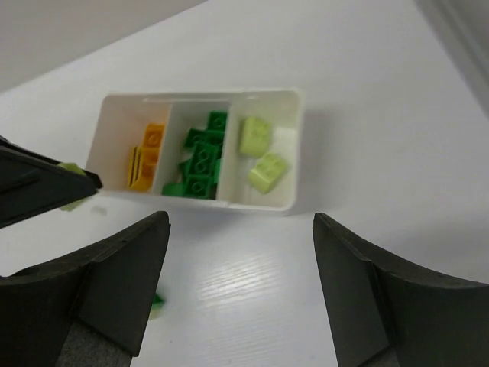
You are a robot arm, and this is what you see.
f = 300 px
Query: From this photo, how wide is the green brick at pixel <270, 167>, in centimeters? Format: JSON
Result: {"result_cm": 3.4}
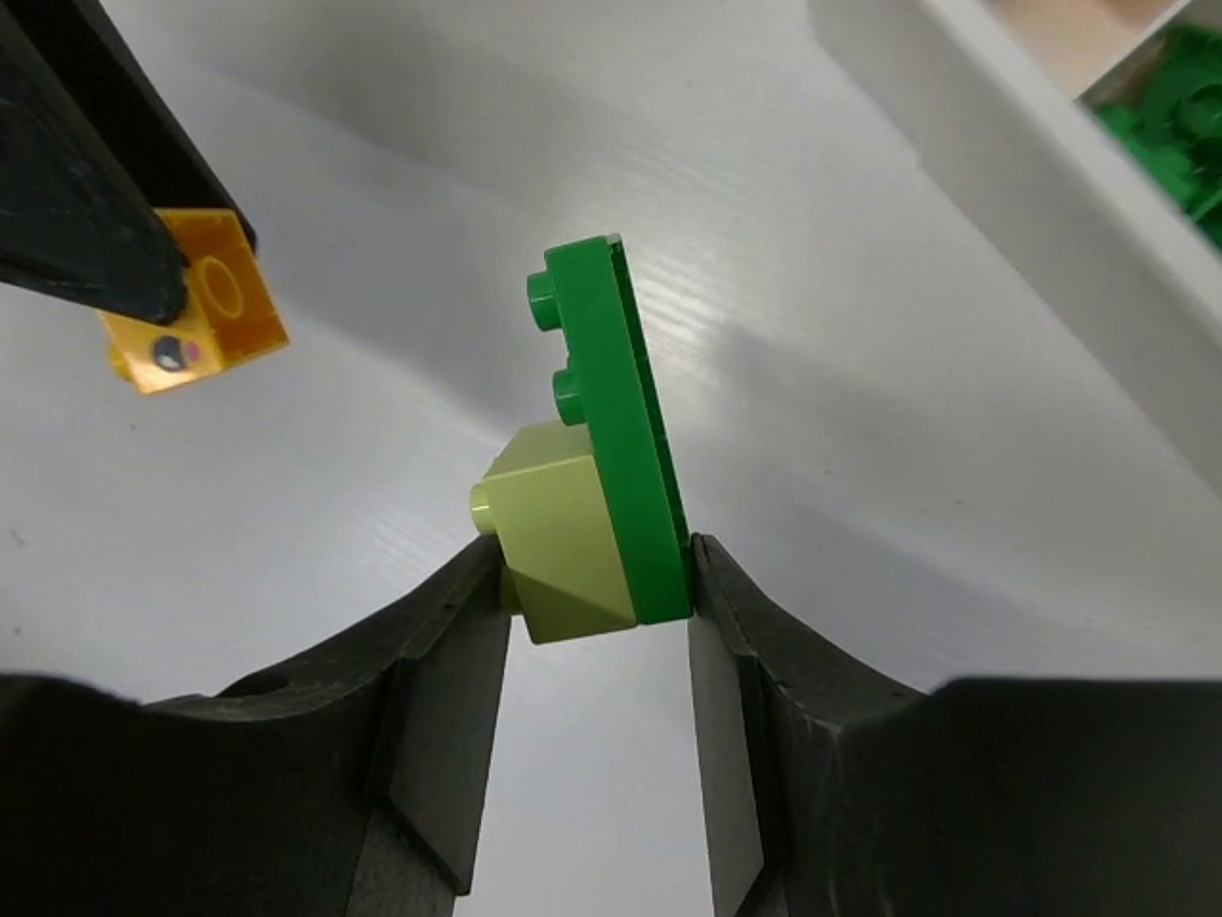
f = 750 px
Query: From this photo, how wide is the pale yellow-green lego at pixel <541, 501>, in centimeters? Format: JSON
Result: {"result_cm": 1.8}
